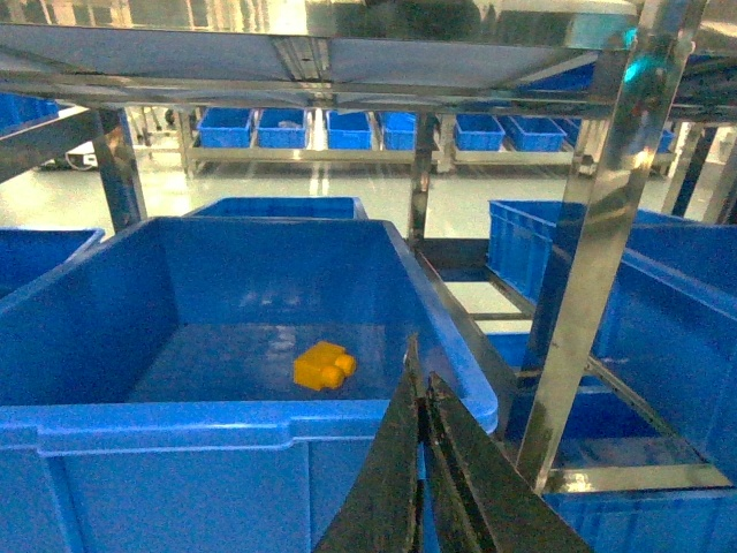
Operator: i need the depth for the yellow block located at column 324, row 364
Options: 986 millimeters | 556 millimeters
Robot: 556 millimeters
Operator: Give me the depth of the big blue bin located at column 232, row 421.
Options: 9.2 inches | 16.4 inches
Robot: 9.2 inches
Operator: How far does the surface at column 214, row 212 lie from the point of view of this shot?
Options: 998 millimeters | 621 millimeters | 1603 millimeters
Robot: 998 millimeters
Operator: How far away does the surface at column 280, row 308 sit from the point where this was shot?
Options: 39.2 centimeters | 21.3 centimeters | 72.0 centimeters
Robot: 72.0 centimeters
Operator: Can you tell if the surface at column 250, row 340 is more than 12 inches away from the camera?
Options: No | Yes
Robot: Yes
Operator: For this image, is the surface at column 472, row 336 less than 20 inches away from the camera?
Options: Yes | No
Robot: No
